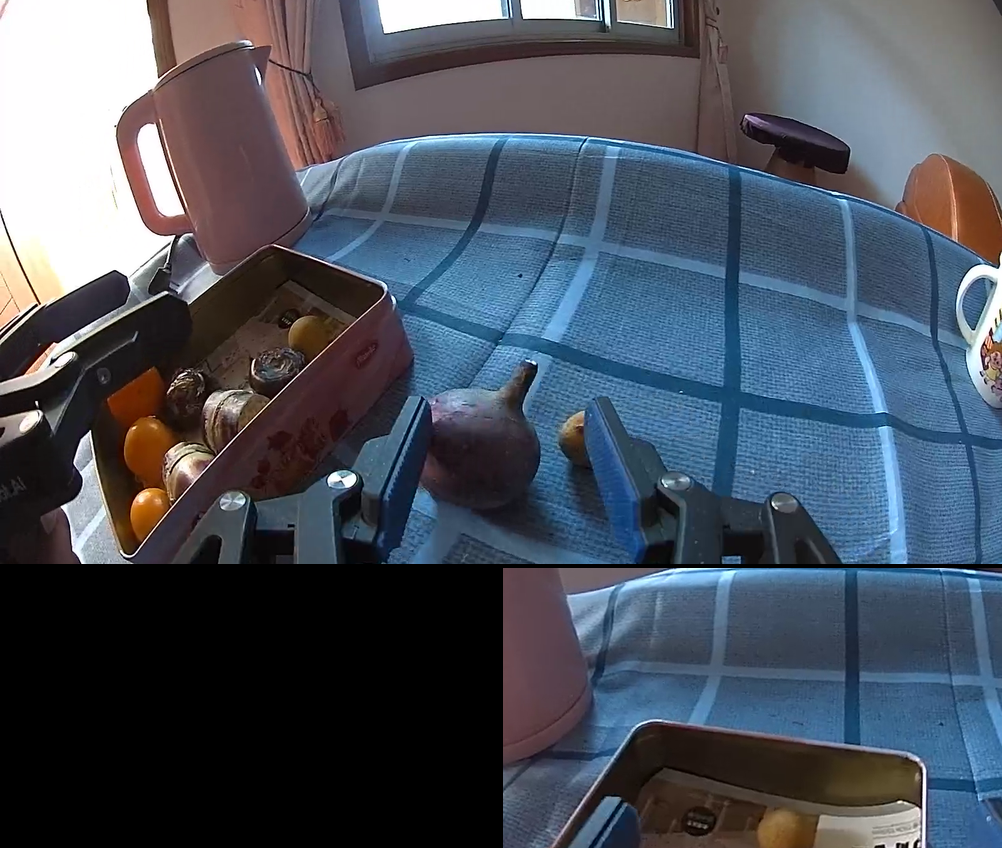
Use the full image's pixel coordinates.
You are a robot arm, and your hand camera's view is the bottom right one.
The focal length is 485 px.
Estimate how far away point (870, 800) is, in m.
0.24
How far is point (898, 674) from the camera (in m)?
0.36
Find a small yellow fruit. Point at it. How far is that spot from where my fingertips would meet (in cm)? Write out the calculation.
Where the fingertips would meet: at (800, 801), depth ≈ 13.1 cm
Small yellow fruit: at (785, 832), depth ≈ 21.1 cm
Forward = object depth - fingertip depth = 21.1 - 13.1 = 8.0 cm
Right of the fingertips ≈ -0.7 cm
Down from the fingertips ≈ 3.6 cm
Total distance = √(forward² + right² + down²) = √(8.0² + (-0.7)² + 3.6²) = 8.8 cm
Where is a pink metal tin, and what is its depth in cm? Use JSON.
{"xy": [783, 747], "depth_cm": 23.5}
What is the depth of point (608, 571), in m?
1.11
